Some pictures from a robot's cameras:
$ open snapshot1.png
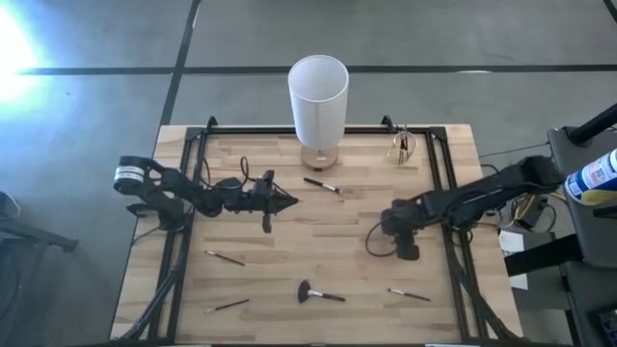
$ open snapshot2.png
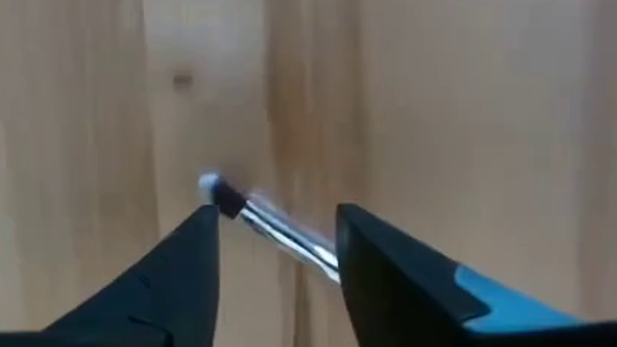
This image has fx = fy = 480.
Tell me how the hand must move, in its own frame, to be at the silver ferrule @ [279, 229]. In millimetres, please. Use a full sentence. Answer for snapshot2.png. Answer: Getting the fingertips onto the silver ferrule @ [279, 229] requires moving 2 millimeters to the left, 1 millimeter down and 2 millimeters forward.
